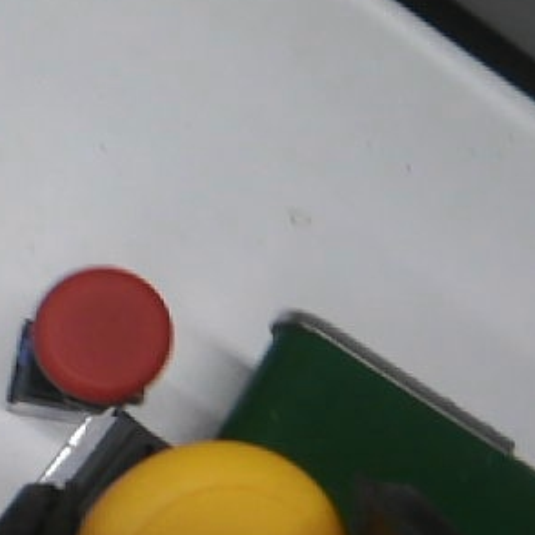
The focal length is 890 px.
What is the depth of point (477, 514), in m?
0.262
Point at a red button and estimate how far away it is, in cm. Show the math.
Pixel: (102, 330)
Edges: (40, 304), (163, 365)
Apparent size = √((163 − 40)² + (365 − 304)²) = 137 px
Actual size ≈ 3.6 cm
Depth = focal length × actual size / apparent size = 890 × 3.6 / 137 = 23.4 cm
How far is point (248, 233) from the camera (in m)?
0.341
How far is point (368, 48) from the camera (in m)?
0.377
